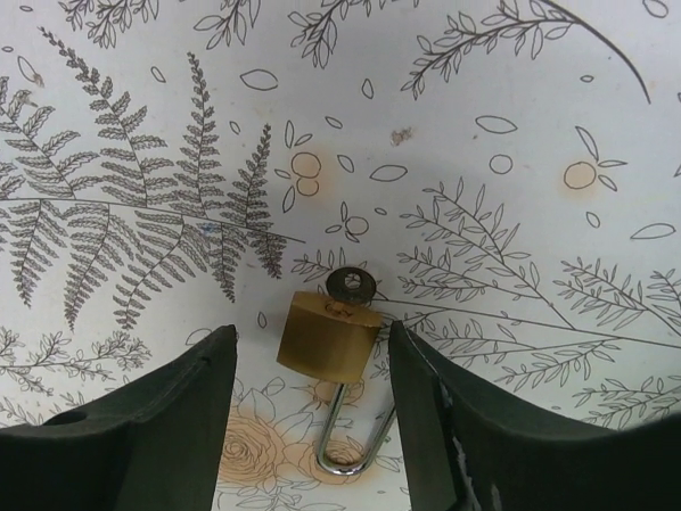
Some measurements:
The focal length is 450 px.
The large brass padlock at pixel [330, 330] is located 1.1 cm from the end effector's fingertips.
